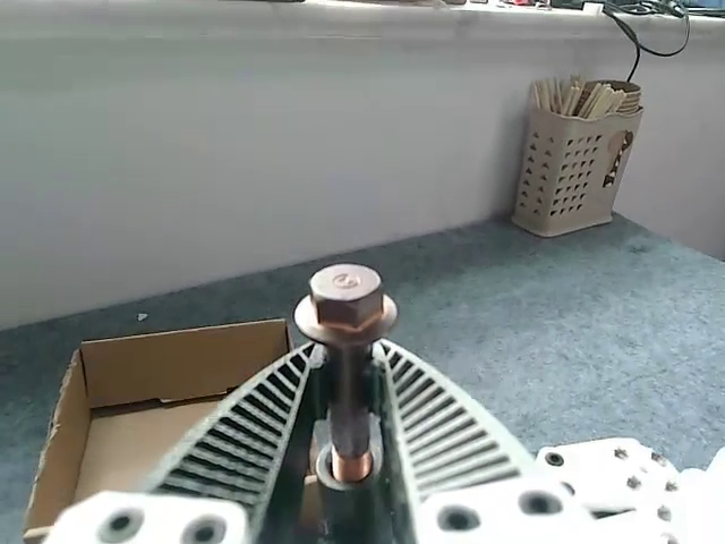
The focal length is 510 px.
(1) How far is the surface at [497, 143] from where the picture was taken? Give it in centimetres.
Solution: about 66.5 centimetres
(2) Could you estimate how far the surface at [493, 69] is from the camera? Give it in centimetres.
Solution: about 60.7 centimetres
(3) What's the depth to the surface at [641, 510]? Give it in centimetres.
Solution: about 13.0 centimetres
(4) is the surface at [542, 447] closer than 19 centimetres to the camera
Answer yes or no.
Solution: no
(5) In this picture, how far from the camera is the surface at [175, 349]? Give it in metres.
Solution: about 0.380 metres
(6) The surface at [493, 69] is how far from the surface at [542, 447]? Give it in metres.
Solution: about 0.434 metres
